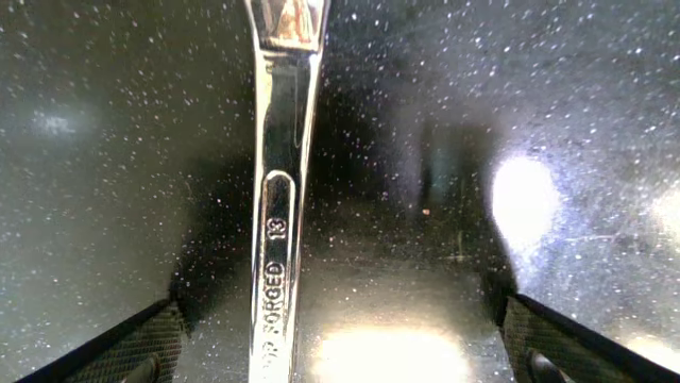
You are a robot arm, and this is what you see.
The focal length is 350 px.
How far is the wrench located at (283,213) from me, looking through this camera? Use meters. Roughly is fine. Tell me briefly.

0.09 metres, roughly.

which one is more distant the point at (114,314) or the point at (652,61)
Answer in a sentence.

The point at (114,314) is the more distant one.

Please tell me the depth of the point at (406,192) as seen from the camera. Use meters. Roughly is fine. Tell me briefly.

Depth: 0.09 metres.

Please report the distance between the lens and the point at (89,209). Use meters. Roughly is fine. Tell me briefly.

About 0.09 metres.

